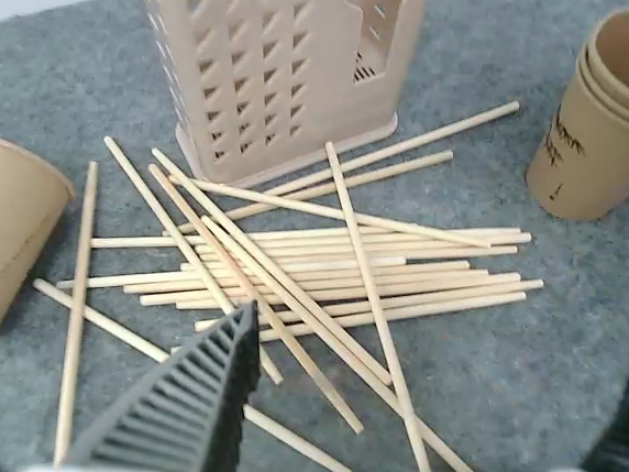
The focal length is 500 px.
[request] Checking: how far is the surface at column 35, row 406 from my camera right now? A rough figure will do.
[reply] It's 0.24 m away.
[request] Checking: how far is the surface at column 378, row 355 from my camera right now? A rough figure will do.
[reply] It's 0.26 m away.
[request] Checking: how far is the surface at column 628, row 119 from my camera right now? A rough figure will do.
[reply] It's 0.23 m away.
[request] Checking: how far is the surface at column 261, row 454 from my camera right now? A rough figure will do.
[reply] It's 0.23 m away.
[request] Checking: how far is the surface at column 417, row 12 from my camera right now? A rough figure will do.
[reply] It's 0.26 m away.
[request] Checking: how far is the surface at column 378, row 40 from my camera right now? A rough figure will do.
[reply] It's 0.28 m away.
